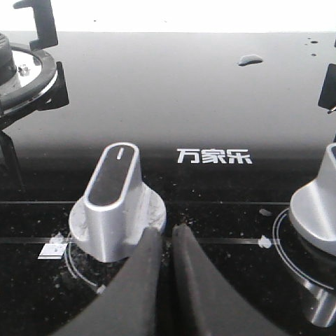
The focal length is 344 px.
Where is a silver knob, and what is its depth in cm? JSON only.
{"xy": [115, 203], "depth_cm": 12.6}
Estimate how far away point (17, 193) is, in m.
0.192
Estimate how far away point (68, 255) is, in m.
0.157
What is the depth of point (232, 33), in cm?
44.5
